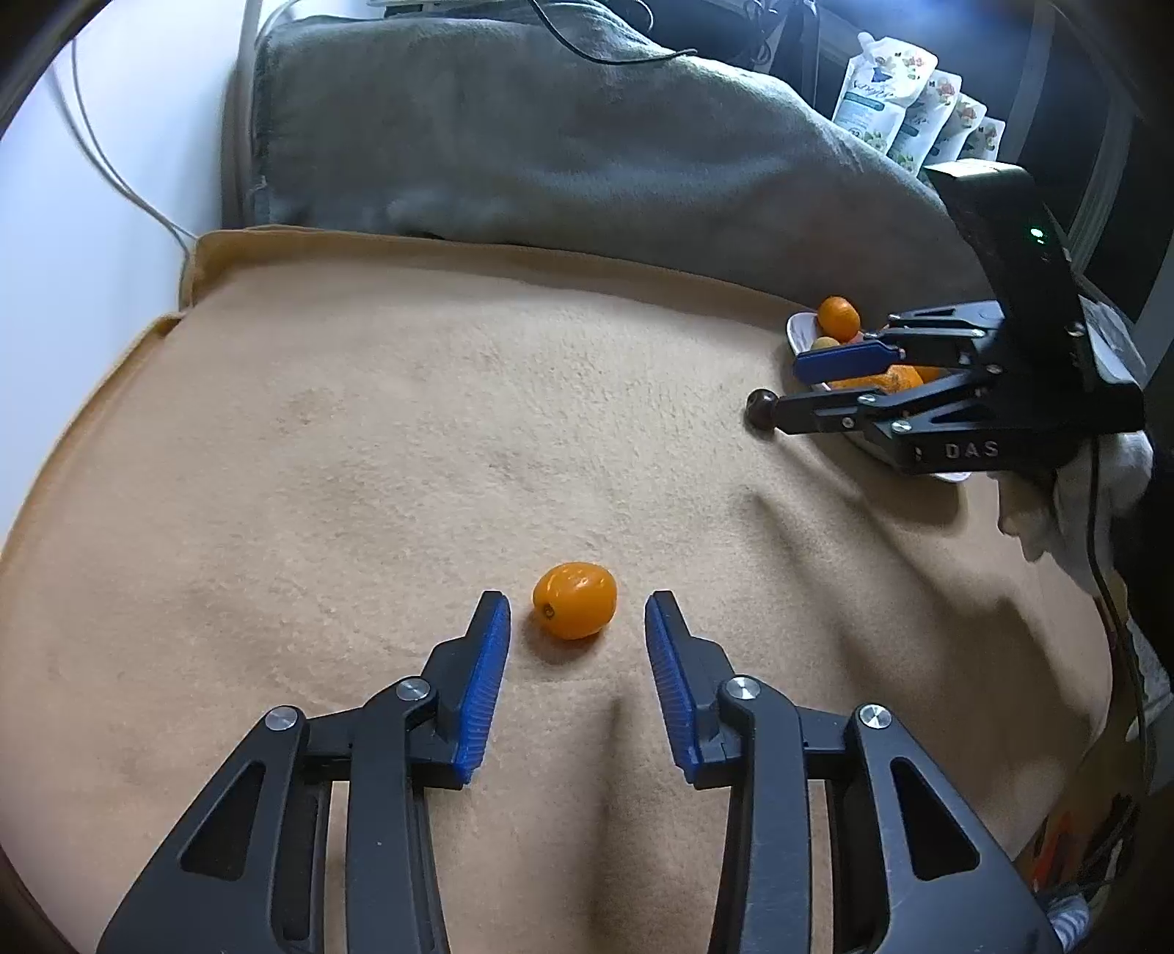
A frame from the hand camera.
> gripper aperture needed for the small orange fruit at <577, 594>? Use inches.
1.0 inches.
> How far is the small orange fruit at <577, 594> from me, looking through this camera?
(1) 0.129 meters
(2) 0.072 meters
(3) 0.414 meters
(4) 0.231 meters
1
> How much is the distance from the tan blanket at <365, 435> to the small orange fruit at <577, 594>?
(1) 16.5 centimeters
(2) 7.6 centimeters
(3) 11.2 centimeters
3
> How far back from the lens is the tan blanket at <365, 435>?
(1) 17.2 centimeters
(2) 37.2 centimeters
1
